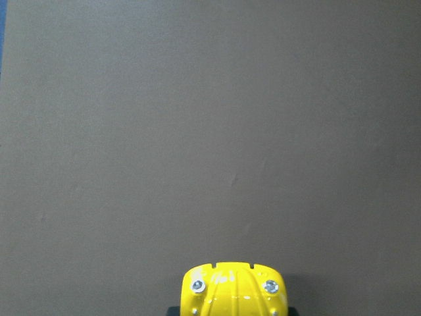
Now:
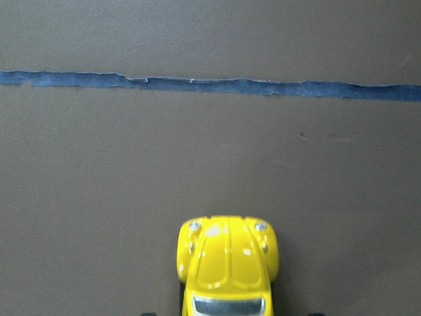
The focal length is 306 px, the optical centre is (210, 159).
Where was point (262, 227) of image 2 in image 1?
moved
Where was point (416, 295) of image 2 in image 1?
out of view
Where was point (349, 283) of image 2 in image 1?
out of view
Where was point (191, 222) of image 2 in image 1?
moved
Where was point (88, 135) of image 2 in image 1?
out of view
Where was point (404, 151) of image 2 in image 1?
out of view
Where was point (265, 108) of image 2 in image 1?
out of view
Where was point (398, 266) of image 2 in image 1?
out of view
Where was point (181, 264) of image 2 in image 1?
out of view
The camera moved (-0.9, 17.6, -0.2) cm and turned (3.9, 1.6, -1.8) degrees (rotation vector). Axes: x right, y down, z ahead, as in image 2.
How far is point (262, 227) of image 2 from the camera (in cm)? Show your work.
Same point in image 1: it moved, so can't triangulate
Depth by eye: about 14.4 cm
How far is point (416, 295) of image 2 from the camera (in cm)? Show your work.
Same point in image 1: out of view, so can't triangulate
Depth by eye: about 15.7 cm
